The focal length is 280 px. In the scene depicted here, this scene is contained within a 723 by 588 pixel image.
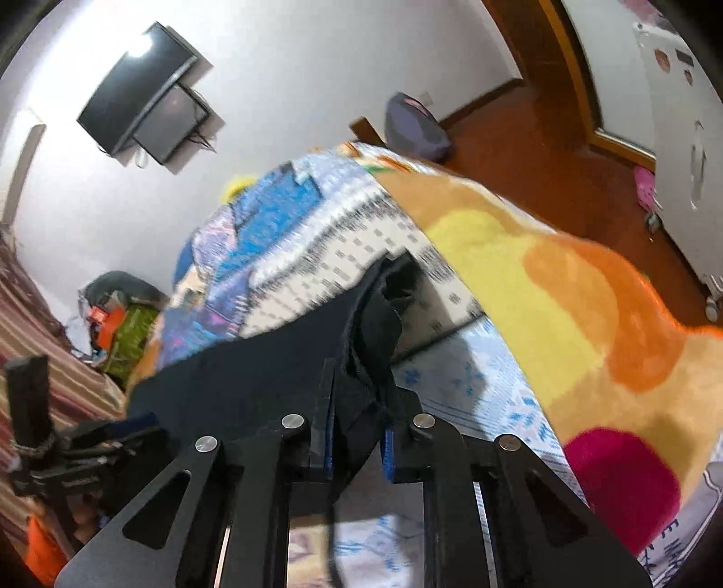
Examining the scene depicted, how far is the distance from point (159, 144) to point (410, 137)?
1352 millimetres

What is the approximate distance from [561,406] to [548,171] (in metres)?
1.18

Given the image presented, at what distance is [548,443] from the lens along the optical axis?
10.7cm

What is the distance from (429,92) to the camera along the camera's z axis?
1.35 meters

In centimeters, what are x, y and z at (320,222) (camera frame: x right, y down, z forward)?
(-4.9, -11.0, 38.1)

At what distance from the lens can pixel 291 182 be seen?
1.851ft

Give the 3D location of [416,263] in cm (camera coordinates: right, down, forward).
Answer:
(5.3, -3.3, 23.8)

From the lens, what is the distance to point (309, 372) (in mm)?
199

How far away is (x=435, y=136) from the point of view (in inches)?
49.01

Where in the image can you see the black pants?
(380, 326)

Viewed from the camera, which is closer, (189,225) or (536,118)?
(536,118)

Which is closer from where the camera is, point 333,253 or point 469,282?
point 469,282

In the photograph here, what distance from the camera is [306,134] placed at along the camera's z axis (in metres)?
1.35

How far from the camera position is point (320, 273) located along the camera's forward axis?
0.31 metres

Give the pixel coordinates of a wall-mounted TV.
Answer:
[145,91]

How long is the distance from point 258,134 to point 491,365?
1590 millimetres

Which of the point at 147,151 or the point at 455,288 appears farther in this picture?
the point at 147,151

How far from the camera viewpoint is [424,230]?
0.866 feet

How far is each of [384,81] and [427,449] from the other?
5.836 ft
